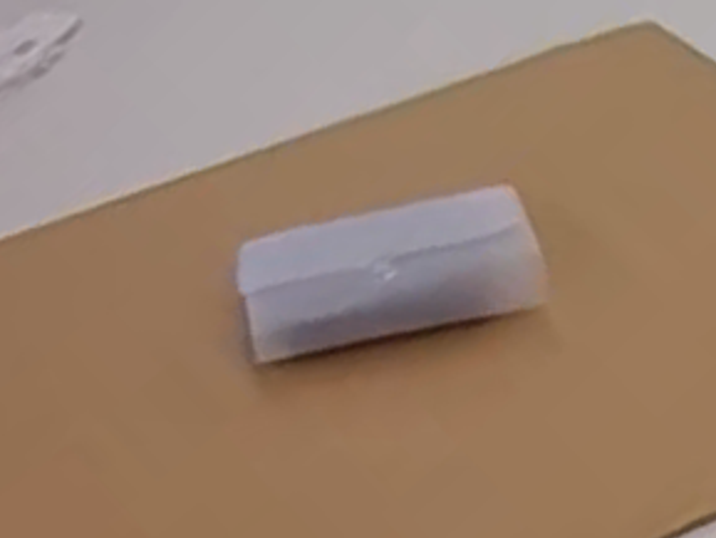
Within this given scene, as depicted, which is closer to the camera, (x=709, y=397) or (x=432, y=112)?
(x=709, y=397)

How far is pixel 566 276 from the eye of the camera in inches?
28.52

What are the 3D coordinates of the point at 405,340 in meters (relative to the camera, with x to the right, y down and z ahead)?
(0.022, 0.033, 0.724)

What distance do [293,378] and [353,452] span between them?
0.146 ft

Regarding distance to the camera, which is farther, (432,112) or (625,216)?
(432,112)

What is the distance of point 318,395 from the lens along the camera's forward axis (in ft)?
2.37

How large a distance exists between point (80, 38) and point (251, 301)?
0.37 metres

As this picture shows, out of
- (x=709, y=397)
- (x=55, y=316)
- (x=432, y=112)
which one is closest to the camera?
(x=709, y=397)

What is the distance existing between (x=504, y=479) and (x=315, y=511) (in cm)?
8.5

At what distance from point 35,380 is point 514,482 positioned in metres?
0.24

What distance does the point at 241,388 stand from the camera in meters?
0.72

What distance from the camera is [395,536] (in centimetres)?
70.1

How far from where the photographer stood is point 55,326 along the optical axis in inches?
30.80

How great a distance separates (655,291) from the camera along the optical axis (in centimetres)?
70.4

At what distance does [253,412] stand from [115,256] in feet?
0.45

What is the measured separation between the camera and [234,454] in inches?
28.30

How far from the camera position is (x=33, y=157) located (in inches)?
39.09

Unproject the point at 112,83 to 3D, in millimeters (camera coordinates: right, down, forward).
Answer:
(-158, -120, 1033)

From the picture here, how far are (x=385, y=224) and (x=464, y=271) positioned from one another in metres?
0.05

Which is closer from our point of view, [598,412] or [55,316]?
[598,412]

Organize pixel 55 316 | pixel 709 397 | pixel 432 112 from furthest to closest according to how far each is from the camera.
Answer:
pixel 432 112 → pixel 55 316 → pixel 709 397

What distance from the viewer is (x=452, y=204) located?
75.9cm

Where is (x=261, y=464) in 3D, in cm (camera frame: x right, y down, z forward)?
(-4.4, 8.8, 71.6)
